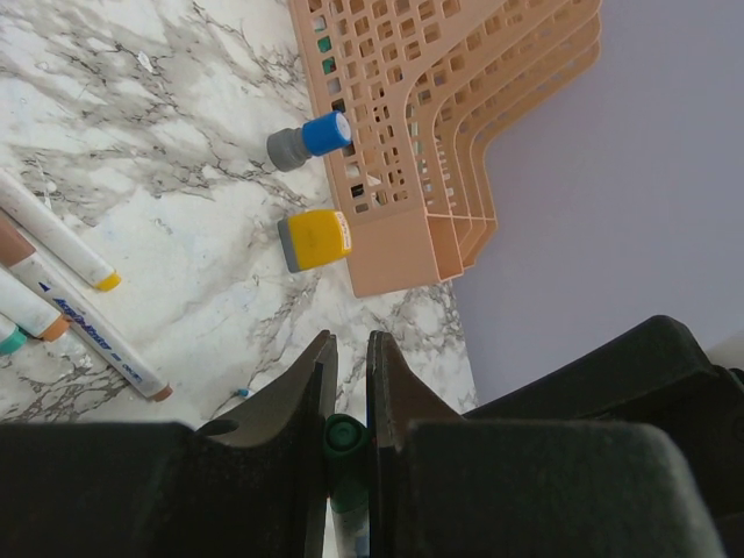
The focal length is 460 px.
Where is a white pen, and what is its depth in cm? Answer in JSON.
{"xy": [19, 202], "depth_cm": 19.0}
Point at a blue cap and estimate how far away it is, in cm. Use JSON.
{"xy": [327, 134], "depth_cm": 34.7}
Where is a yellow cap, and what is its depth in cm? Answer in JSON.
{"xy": [112, 281], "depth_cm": 22.0}
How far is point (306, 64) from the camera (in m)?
0.442
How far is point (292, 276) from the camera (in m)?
0.365
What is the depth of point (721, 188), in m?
0.588
